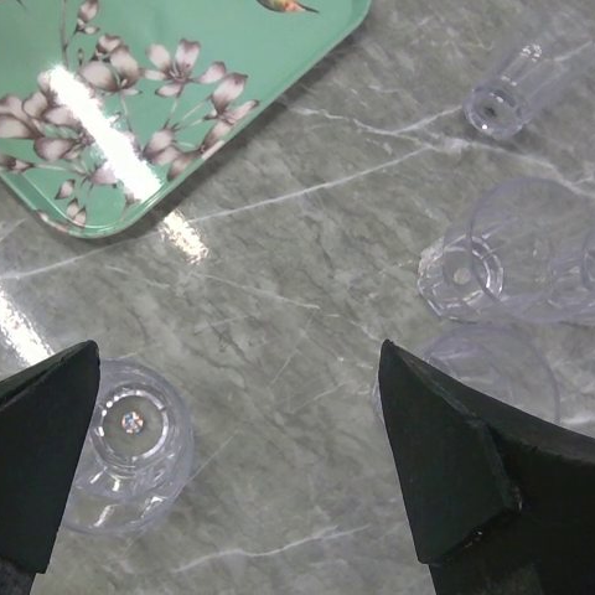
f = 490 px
The mint-green tray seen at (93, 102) is located 27.6 cm from the end effector's fingertips.
